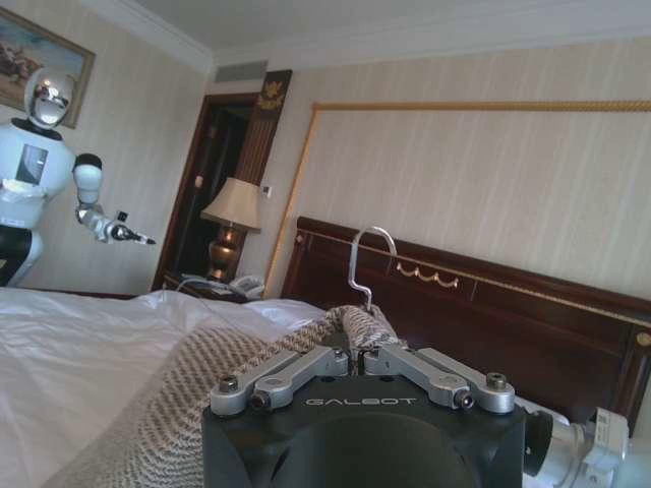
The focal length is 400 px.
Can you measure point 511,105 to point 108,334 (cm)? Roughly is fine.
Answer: approx. 202cm
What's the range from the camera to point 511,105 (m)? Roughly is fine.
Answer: approx. 1.97m
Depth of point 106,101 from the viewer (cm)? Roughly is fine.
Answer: approx. 321cm
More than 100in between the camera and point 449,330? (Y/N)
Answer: N
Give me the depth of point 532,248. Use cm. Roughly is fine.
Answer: approx. 182cm
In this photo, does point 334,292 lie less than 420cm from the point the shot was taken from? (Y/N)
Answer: Y
